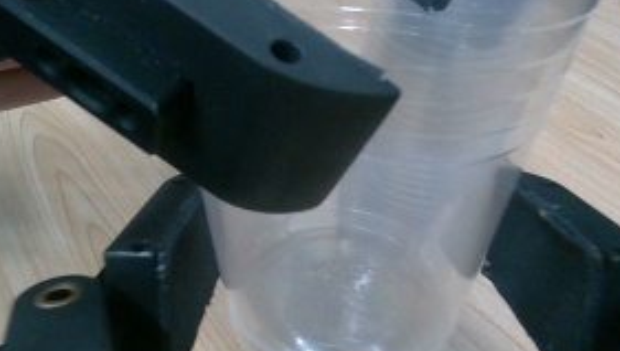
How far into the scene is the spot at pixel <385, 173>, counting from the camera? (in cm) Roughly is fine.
8
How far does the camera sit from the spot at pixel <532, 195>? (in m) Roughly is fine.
0.09
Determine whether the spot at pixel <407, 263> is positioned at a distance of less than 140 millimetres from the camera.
yes
